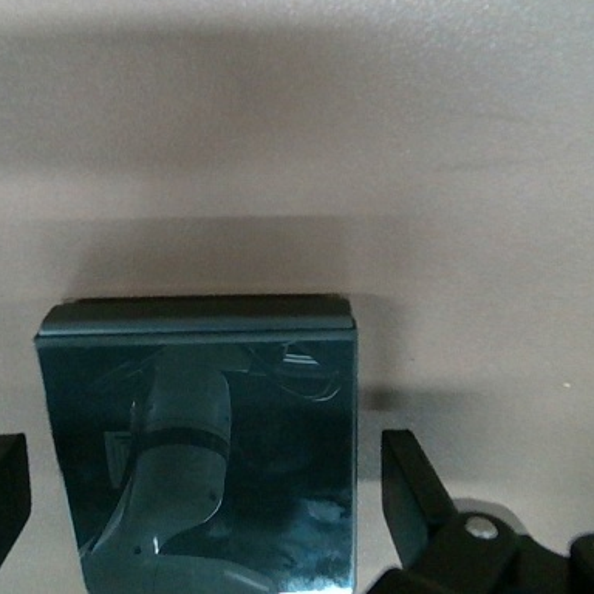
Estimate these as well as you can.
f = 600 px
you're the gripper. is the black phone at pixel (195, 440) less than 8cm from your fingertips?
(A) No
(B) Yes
B
